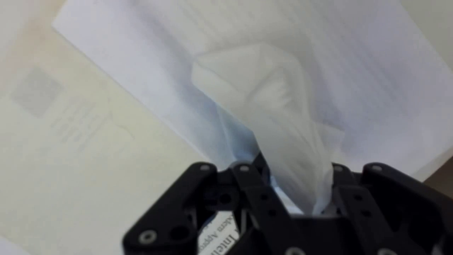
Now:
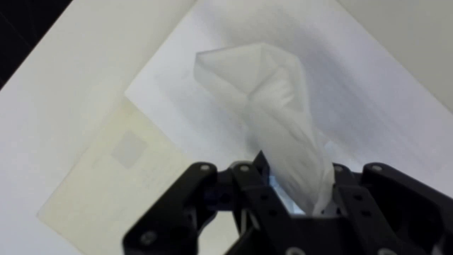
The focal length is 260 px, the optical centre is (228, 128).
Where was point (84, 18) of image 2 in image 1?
out of view
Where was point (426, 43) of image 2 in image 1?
out of view
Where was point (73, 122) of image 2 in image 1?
out of view
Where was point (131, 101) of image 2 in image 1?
[40, 27]
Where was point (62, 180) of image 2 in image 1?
out of view
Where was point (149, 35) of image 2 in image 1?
out of view
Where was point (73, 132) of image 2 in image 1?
out of view
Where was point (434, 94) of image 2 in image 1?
[390, 53]
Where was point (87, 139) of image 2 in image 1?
out of view
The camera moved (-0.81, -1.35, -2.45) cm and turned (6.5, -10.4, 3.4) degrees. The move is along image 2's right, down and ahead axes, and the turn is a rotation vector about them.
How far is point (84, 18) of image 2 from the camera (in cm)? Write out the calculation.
Same point in image 1: out of view, so can't triangulate
Depth by eye ≈ 21.2 cm
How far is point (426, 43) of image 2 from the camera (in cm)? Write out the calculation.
Same point in image 1: out of view, so can't triangulate
Depth by eye ≈ 16.8 cm
